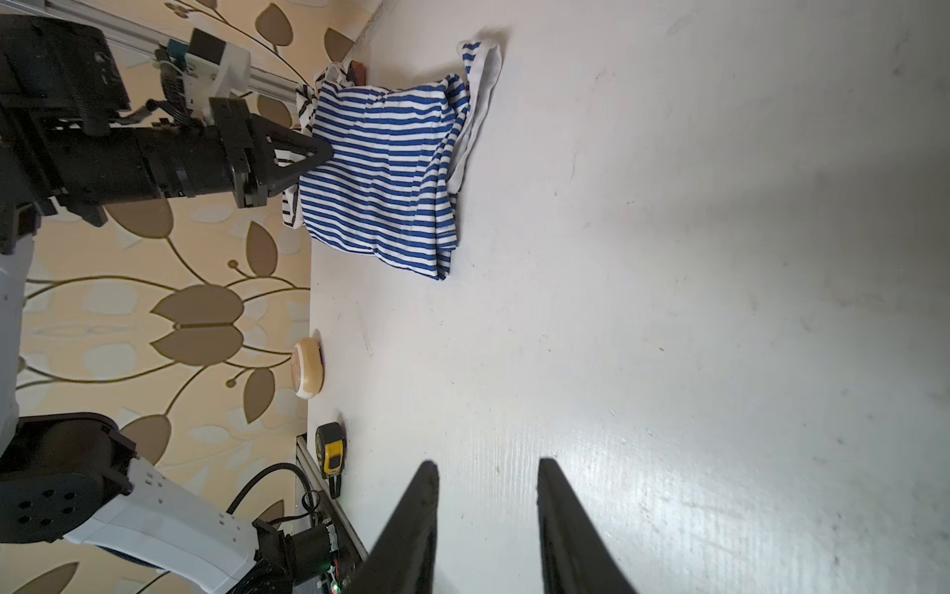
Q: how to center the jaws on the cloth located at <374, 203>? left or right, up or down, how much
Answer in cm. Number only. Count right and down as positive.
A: [-11.6, -0.9]
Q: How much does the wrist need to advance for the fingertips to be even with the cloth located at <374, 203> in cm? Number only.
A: 29.8
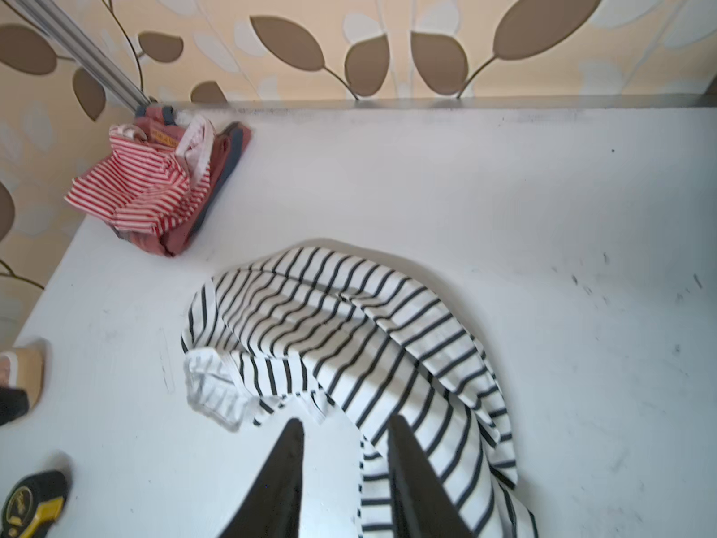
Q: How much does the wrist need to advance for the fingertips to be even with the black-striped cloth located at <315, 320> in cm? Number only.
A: 23.5
